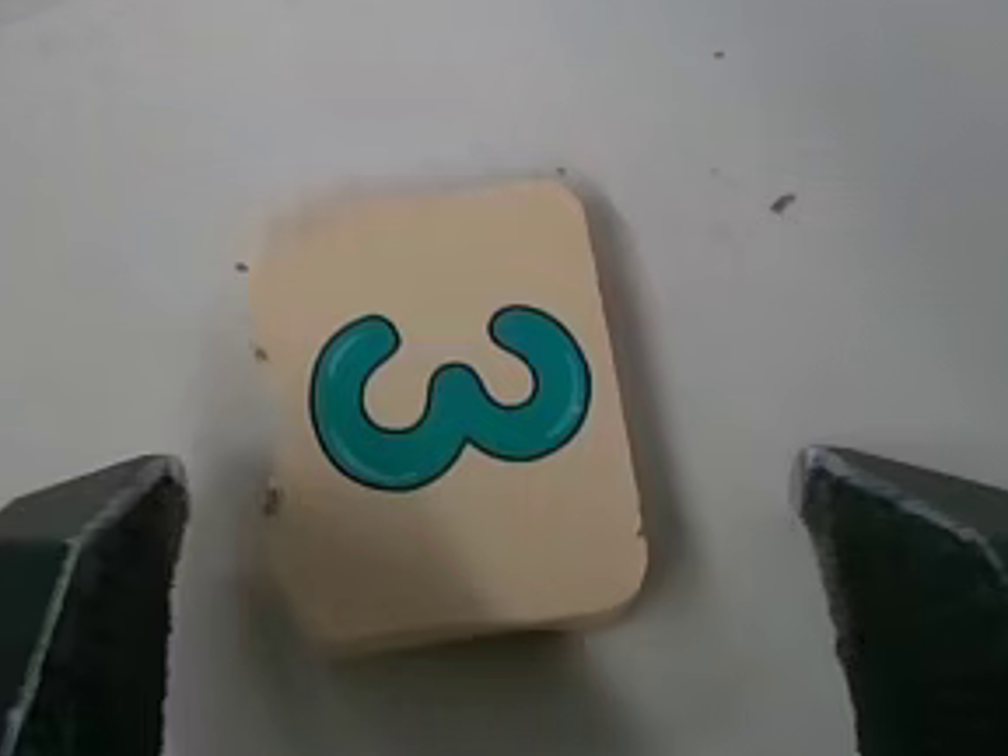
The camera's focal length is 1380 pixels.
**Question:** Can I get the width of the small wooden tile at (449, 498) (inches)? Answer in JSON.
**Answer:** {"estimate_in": 1.0}

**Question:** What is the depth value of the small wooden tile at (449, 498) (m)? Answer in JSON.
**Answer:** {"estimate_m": 0.102}

